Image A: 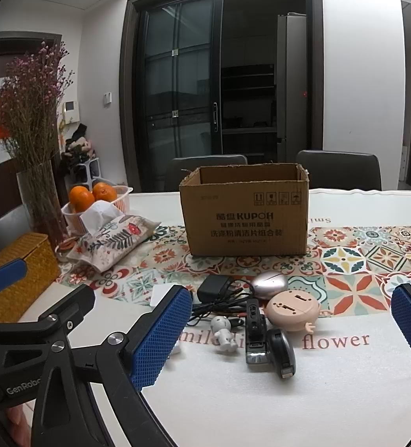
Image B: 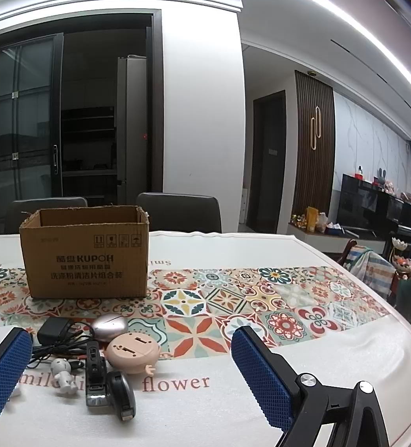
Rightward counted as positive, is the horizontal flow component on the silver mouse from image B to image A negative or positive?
Positive
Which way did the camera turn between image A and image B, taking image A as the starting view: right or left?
Right
